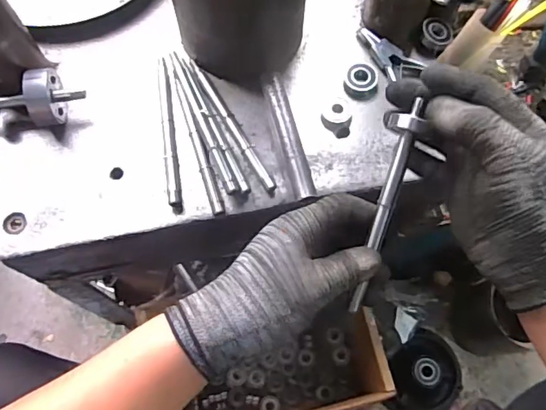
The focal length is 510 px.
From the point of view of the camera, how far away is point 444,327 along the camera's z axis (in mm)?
884

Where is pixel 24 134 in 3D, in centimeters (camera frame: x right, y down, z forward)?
(-25.5, -7.3, 52.1)

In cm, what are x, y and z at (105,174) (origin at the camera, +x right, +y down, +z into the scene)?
(-16.4, -3.0, 49.8)

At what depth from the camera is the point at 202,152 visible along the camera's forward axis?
0.487m

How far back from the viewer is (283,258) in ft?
1.106

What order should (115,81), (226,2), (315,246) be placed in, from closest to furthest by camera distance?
(315,246) < (226,2) < (115,81)

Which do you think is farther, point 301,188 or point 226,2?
point 301,188

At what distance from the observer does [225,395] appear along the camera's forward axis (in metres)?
0.807

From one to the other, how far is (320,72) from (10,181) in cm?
32.9

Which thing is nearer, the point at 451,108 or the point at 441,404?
the point at 451,108

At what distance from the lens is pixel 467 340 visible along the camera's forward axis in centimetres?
85.5

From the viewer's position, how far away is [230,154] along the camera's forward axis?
489mm

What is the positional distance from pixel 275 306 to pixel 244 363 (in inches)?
21.05

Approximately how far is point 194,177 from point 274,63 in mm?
145

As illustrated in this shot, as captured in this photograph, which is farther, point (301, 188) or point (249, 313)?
point (301, 188)

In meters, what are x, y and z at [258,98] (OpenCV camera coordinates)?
(-0.015, -0.109, 0.522)

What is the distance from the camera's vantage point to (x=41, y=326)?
889 millimetres

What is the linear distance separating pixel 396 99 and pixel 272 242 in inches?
5.36

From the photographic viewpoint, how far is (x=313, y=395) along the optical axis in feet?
2.641

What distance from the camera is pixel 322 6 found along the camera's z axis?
56.4cm

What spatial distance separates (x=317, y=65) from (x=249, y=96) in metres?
0.083

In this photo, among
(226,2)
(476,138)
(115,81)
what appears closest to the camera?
(476,138)

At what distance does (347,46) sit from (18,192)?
366mm
